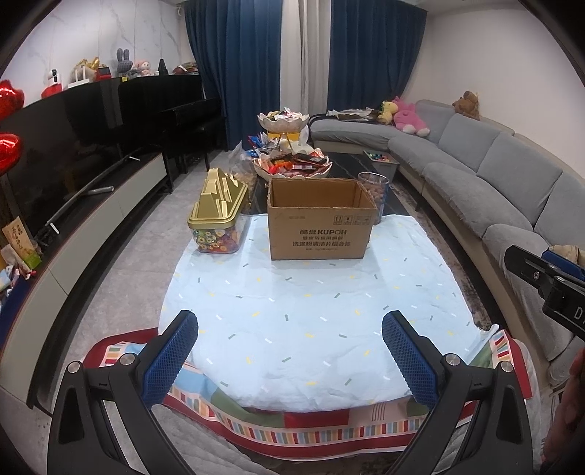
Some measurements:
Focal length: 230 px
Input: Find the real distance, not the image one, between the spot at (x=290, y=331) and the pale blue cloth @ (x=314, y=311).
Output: around 6.7 centimeters
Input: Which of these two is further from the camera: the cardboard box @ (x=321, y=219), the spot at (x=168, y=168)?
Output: the spot at (x=168, y=168)
